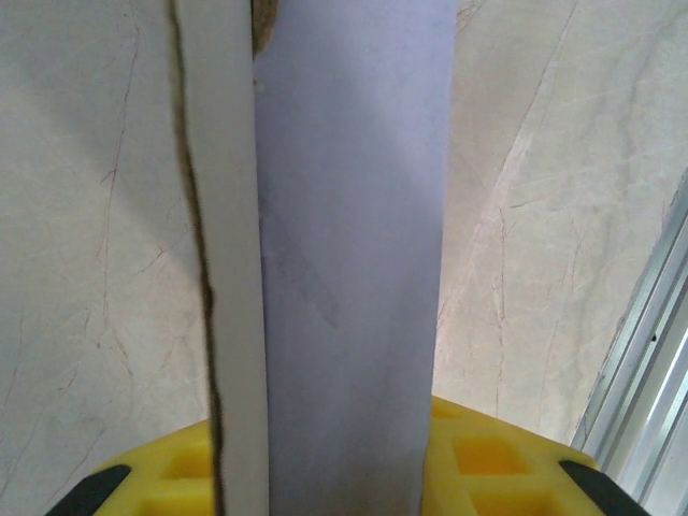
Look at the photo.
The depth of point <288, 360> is 6.1 cm.
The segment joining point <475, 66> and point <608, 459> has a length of 21.2 cm.
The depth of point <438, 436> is 7.0 cm.
